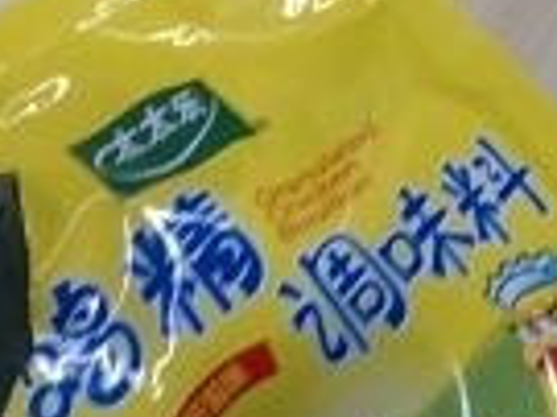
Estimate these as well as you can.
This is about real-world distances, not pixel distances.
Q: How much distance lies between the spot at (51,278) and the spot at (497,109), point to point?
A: 0.097 m
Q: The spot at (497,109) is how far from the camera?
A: 0.188 m
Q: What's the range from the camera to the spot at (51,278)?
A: 0.154 m
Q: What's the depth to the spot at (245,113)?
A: 0.177 m
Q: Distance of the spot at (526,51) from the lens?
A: 0.220 m
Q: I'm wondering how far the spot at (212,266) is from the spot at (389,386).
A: 0.036 m
